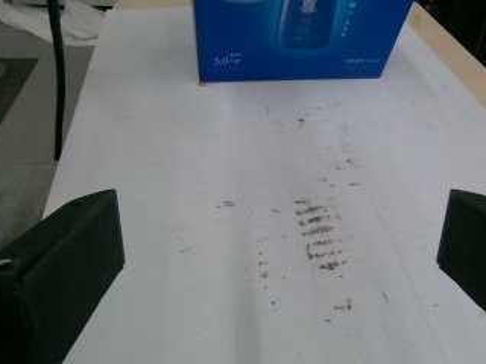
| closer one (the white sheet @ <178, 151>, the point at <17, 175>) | the white sheet @ <178, 151> |
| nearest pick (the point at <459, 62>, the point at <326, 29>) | the point at <326, 29> |
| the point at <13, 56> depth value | 1596 mm |
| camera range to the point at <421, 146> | 363 mm |
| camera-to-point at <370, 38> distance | 395 mm |
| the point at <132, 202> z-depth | 300 mm |
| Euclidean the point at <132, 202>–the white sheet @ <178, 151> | 74 mm |
